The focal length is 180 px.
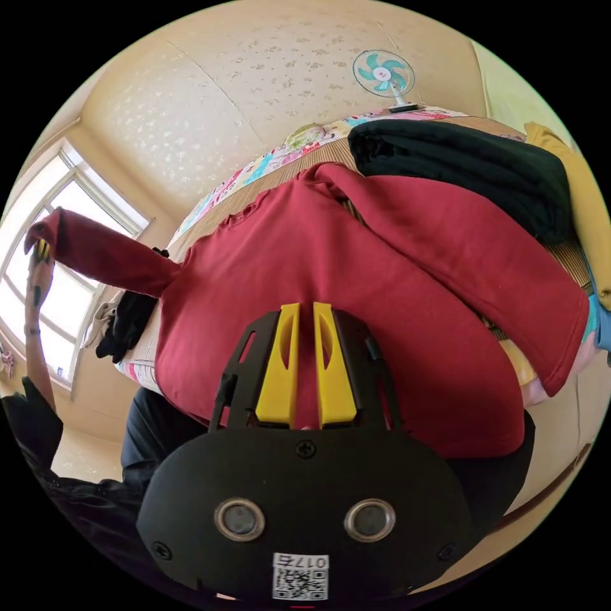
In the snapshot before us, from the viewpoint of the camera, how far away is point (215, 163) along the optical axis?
121.9 centimetres

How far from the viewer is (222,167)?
126.6 centimetres

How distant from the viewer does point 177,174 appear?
1230 mm

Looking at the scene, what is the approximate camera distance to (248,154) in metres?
1.185

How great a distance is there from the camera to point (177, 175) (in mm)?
1242

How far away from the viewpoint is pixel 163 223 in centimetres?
152.1

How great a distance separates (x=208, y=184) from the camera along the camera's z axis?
1409 mm
